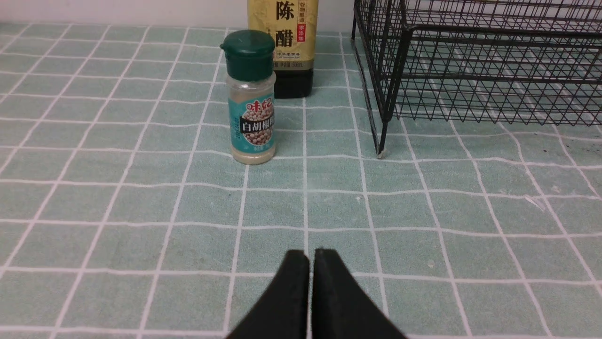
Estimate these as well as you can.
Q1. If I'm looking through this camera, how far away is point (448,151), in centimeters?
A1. Approx. 38.1 cm

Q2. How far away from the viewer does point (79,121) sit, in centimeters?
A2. Approx. 37.8 cm

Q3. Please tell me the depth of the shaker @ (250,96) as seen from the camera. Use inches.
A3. Approx. 12.1 in

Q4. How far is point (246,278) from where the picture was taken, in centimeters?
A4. Approx. 26.7 cm

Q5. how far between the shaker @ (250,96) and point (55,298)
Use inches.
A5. Approx. 6.9 in

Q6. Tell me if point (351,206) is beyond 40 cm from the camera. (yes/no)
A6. No

